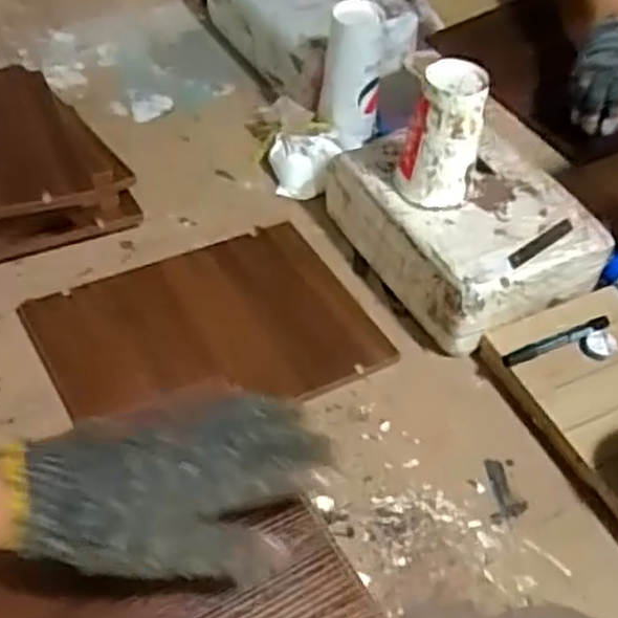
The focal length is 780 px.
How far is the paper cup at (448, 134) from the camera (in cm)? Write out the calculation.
Opposite edges: (465, 59), (425, 209)
Real size ≈ 15.3 cm
Size in the image = √((465 − 425)² + (209 − 59)²) = 155 px
Depth = focal length × real size / size in the image = 780 × 15.3 / 155 = 77.0 cm
